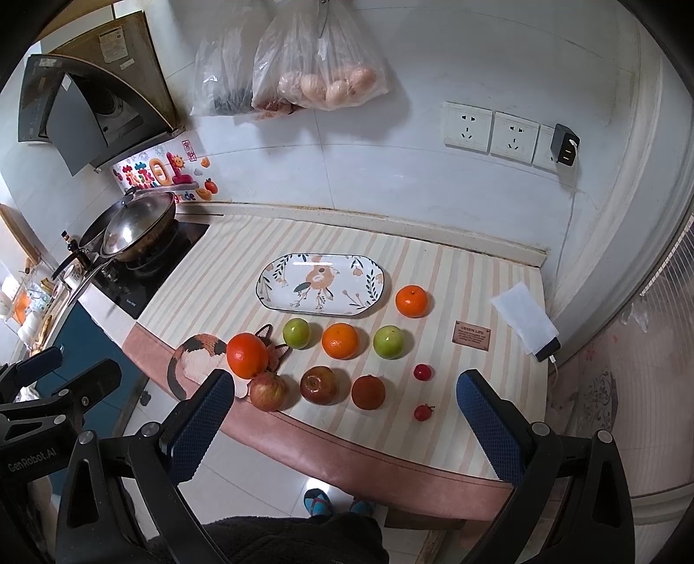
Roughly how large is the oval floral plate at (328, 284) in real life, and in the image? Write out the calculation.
Real span ≈ 27.6 cm
Opposite edges: (257, 281), (383, 287)
Span in the image = √((383 − 257)² + (287 − 281)²) = 126 px
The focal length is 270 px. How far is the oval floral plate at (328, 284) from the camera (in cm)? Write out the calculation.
Depth = focal length × real span ÷ span in the image = 270 × 27.6 ÷ 126 = 59.1 cm
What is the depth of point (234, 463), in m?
1.037
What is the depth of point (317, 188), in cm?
64.1
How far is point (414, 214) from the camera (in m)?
0.598
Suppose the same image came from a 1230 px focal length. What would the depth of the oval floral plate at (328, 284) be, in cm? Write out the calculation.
Depth = focal length × real span ÷ span in the image = 1230 × 27.6 ÷ 126 = 269.4 cm
